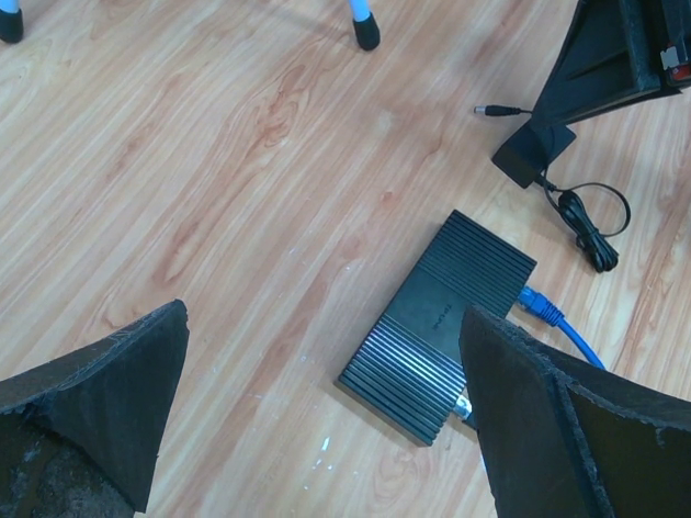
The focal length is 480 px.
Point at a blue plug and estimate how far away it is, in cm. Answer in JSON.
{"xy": [539, 304], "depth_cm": 31.1}
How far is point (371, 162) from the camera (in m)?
0.360
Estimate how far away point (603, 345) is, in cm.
32.3
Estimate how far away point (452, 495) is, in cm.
28.5
